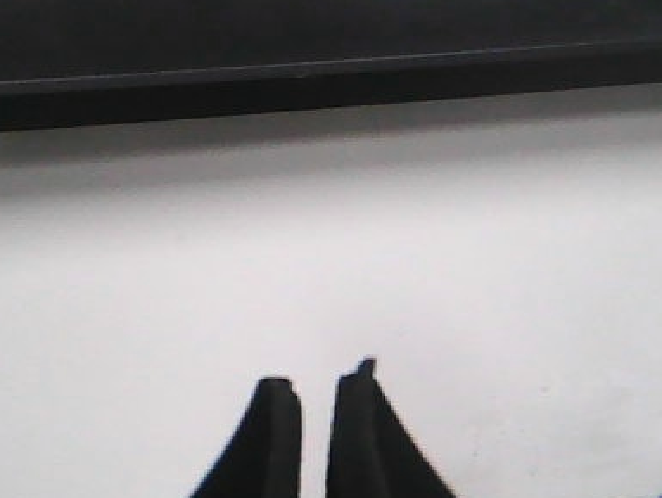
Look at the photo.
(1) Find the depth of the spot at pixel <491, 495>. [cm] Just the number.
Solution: 54.3
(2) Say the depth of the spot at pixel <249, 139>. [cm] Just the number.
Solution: 44.7
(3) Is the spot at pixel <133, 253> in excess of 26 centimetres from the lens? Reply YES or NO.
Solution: YES
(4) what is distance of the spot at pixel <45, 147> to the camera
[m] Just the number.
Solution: 0.425
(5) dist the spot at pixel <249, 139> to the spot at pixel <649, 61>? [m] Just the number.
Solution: 0.203
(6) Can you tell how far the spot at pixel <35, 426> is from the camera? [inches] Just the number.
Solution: 18.4
